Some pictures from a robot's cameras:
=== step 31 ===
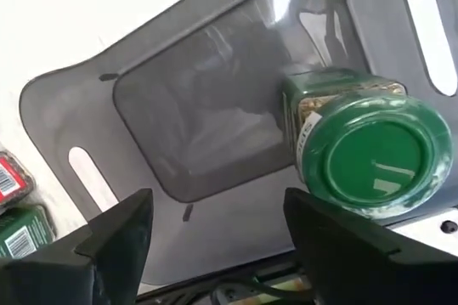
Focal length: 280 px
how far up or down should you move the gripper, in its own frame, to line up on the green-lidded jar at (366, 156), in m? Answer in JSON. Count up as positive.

{"up_m": 0.024}

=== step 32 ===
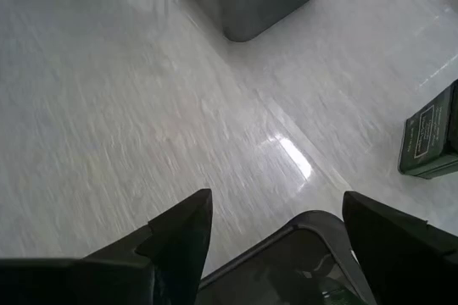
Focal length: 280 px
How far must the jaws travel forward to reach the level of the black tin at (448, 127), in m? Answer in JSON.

{"result_m": 0.091}

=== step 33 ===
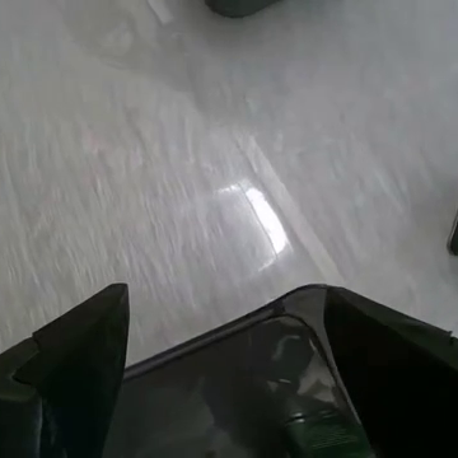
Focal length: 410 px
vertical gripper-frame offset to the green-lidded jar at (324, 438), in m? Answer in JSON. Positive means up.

{"up_m": -0.138}

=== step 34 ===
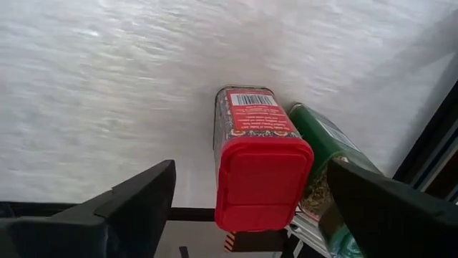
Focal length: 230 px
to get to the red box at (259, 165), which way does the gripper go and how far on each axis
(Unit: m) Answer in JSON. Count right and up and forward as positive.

{"right_m": 0.002, "up_m": 0.005, "forward_m": -0.005}

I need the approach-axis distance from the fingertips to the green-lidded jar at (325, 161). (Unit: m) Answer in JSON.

{"result_m": 0.008}

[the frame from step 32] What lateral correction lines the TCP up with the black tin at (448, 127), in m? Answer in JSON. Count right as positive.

{"right_m": 0.128}

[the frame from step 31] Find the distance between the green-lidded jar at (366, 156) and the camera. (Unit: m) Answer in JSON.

{"result_m": 0.087}

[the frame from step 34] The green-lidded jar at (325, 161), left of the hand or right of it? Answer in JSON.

{"result": "right"}

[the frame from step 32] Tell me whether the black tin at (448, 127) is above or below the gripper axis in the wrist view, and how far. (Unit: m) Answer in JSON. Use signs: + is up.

{"up_m": 0.005}

